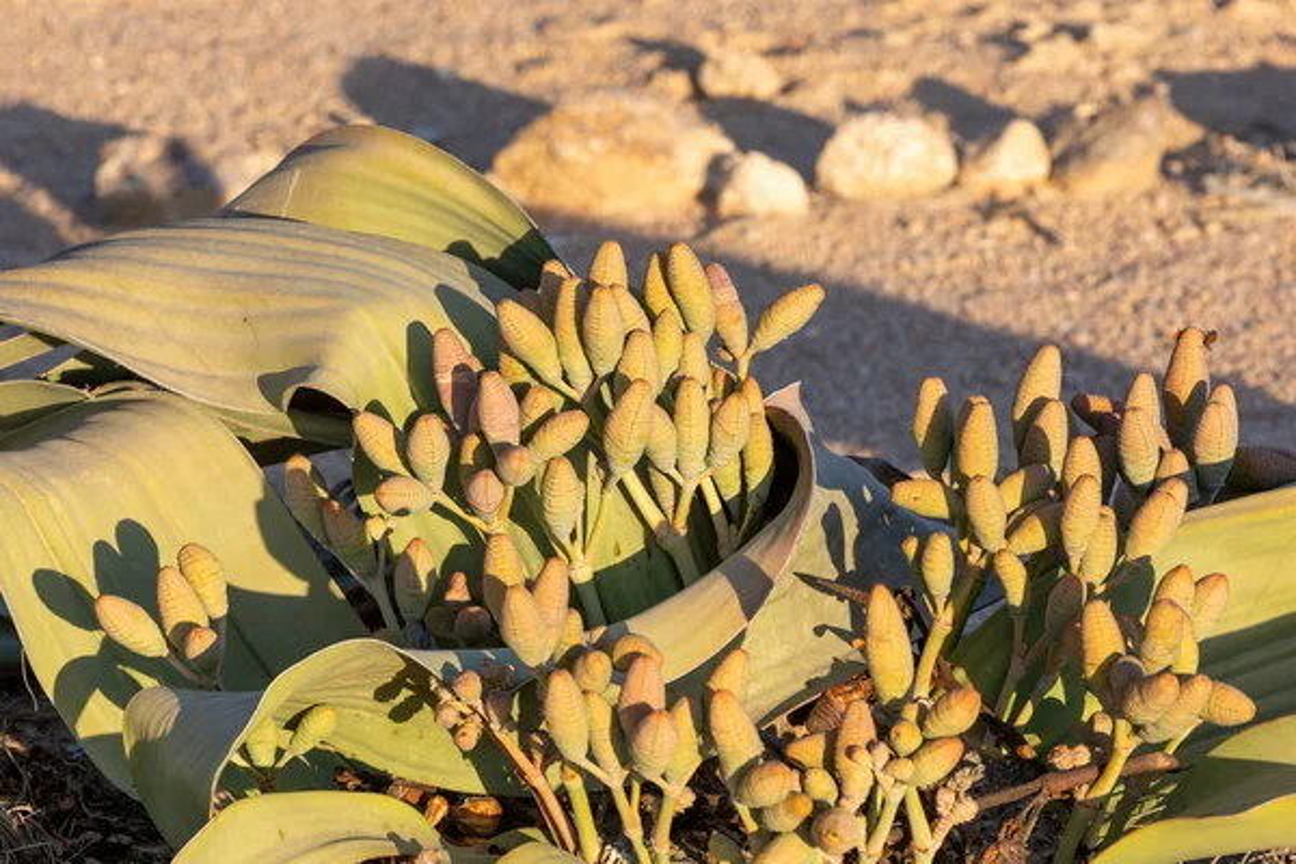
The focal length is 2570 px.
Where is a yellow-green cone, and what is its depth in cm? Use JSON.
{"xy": [888, 646], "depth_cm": 114.2}
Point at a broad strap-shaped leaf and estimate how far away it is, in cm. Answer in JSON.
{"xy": [679, 627], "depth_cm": 119.7}
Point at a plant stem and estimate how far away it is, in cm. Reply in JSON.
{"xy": [534, 785], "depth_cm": 118.6}
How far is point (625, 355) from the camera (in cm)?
126.8
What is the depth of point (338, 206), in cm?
153.2
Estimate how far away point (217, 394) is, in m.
1.345
